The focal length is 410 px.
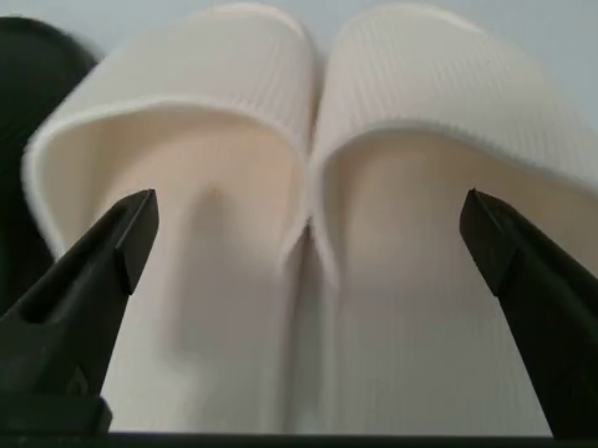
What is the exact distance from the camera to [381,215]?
177 millimetres

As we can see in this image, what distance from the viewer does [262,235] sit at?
0.173 meters

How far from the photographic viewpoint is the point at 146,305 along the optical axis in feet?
0.507

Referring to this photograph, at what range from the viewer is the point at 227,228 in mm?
172

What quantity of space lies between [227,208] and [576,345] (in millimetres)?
130

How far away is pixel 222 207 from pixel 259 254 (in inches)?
1.05

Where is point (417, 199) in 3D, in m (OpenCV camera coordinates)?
(0.051, -0.011, 0.180)

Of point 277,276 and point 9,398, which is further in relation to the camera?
point 277,276

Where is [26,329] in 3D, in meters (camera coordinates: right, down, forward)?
(-0.049, 0.019, 0.070)

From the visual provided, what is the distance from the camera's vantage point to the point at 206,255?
0.543 ft

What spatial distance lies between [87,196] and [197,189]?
4.5 centimetres

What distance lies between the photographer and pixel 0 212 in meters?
0.124

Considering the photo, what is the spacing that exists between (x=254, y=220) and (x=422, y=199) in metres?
0.074

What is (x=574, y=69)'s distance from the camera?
216 mm

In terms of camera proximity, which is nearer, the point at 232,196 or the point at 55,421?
the point at 55,421

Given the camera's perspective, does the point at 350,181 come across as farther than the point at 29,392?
Yes

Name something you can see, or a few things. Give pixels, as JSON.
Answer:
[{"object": "white slippers", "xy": [323, 249]}]

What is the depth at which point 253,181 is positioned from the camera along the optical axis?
180 millimetres
